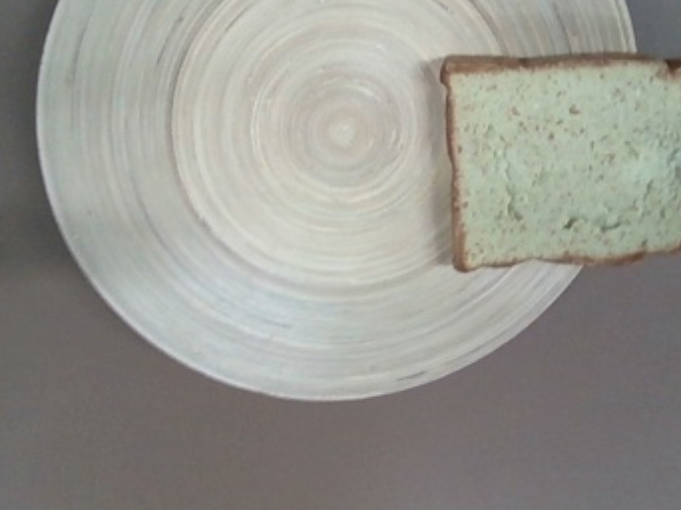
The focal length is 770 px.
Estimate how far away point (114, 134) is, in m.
0.379
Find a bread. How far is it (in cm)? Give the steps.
Location: (586, 160)
Opposite edges: (585, 57), (594, 263)
Size in the image = √((594 - 585)² + (263 - 57)²) = 206 px
Physical size ≈ 10.9 cm
Depth = focal length · physical size / size in the image = 770 · 10.9 / 206 = 40.7 cm
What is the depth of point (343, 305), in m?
0.445
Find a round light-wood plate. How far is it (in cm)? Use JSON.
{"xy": [237, 124], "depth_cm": 40.3}
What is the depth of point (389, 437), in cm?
51.2
